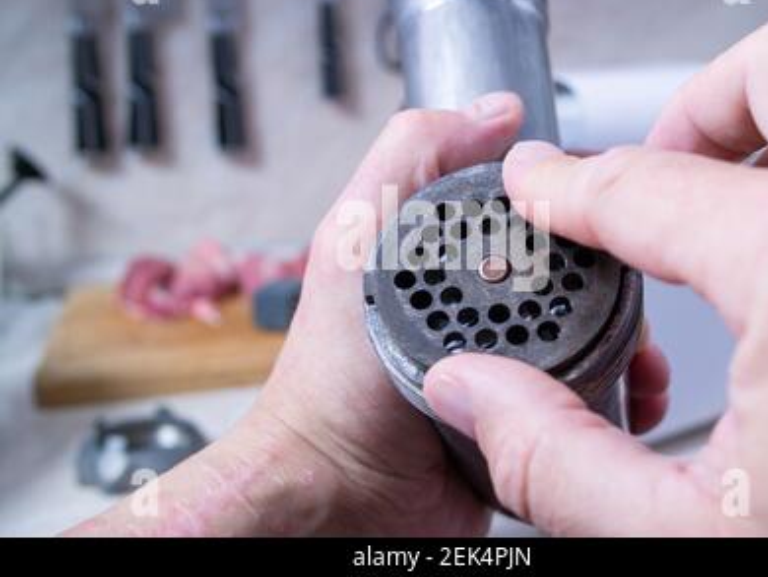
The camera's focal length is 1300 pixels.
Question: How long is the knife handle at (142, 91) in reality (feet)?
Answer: 0.4 ft

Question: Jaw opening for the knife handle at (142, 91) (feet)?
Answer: 0.1 ft

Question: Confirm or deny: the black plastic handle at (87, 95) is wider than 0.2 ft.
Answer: No

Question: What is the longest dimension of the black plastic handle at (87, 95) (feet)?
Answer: 0.4 ft

